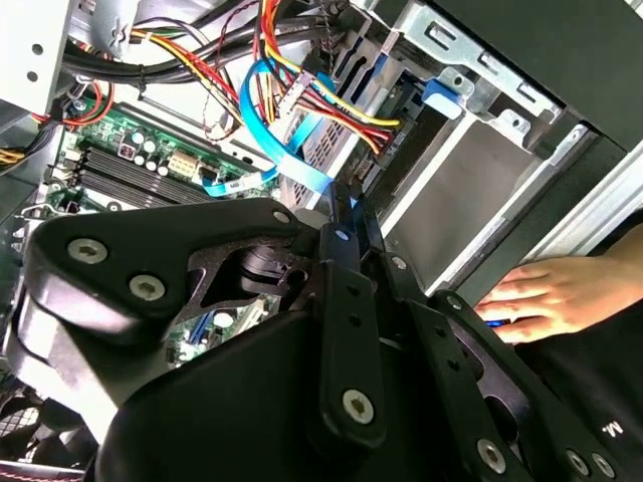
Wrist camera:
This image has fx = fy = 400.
Query: Which sits in front relative to the camera, the surface at column 185, row 15 or the surface at column 563, row 444?
A: the surface at column 185, row 15 B: the surface at column 563, row 444
Result: B
Query: Which of the surface at column 116, row 248 or the surface at column 355, row 167 is the shorter distance from the camera?
A: the surface at column 116, row 248 B: the surface at column 355, row 167
Result: A
Query: Estimate the camera's range to the surface at column 635, row 207.
A: 21.4 centimetres B: 42.0 centimetres
Result: B
Query: Please tell me the depth of the surface at column 458, row 432 as seen from the camera.
A: 1.2 centimetres B: 6.8 centimetres C: 2.1 centimetres D: 3.8 centimetres
Result: B
Query: What is the depth value of the surface at column 623, row 370?
A: 34.9 centimetres B: 51.8 centimetres
Result: B
